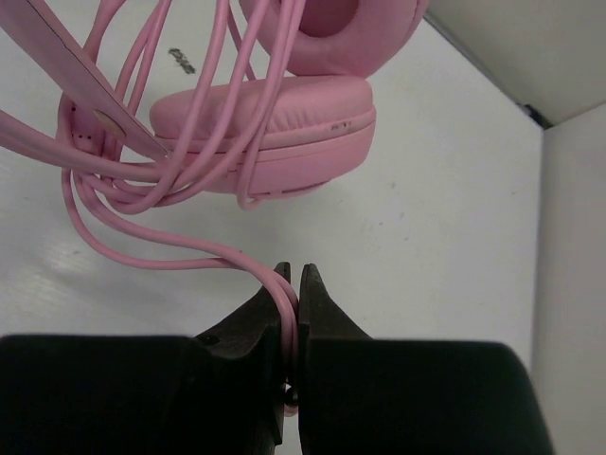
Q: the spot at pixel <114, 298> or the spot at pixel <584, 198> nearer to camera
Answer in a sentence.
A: The spot at pixel <114, 298> is nearer the lens.
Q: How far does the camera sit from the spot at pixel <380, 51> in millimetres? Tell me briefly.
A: Looks like 163 mm.
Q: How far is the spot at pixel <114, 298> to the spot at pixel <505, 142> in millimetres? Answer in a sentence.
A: The distance is about 589 mm.
